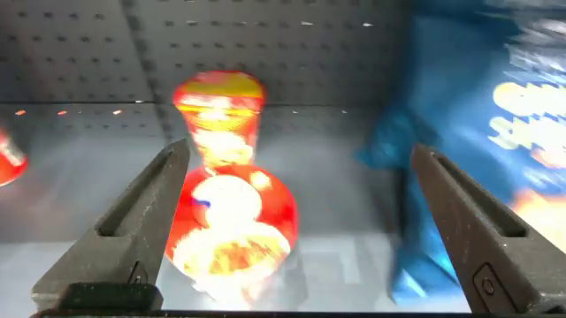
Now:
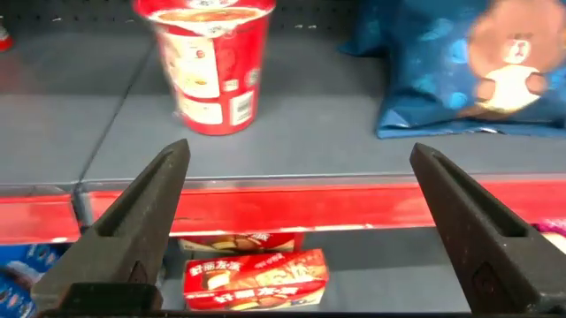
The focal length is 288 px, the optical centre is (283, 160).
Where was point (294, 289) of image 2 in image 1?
out of view
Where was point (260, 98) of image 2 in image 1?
hidden
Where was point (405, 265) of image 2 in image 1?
out of view
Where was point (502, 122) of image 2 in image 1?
hidden
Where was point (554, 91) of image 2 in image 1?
out of view
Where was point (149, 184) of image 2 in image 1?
on the gripper
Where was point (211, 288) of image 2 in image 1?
out of view
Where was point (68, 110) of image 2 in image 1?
hidden
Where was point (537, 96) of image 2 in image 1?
hidden
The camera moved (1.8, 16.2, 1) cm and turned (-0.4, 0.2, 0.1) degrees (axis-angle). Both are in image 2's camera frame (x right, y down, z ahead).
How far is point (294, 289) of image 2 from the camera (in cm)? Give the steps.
Same point in image 1: out of view, so can't triangulate
Depth by eye ≈ 44.9 cm
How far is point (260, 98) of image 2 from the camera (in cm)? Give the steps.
Same point in image 1: hidden, so can't triangulate
Depth by eye ≈ 29.5 cm
